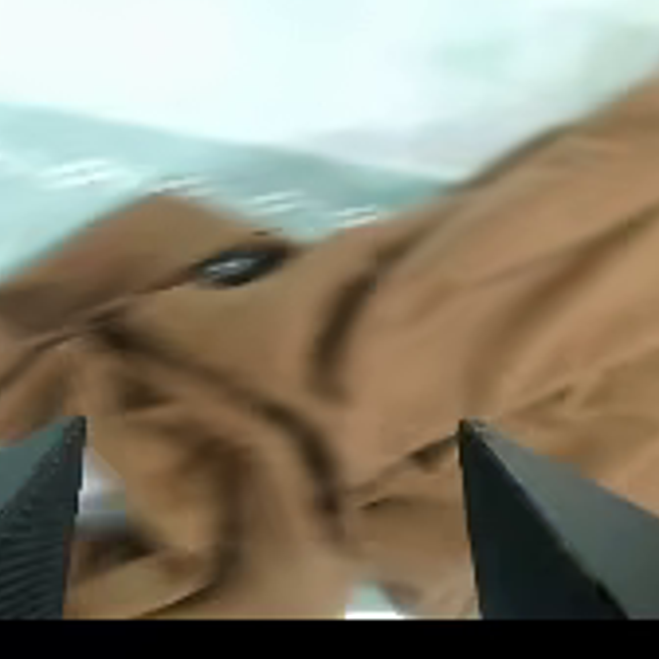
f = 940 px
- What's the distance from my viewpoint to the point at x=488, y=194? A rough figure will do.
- 15 inches
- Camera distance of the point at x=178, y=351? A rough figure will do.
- 13 inches
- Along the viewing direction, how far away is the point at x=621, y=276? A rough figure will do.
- 17 inches
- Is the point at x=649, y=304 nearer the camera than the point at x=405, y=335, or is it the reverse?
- the point at x=405, y=335
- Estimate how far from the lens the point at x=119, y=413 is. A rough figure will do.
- 13 inches
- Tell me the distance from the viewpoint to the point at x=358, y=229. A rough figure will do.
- 14 inches
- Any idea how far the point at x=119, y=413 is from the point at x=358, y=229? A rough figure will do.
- 4 inches
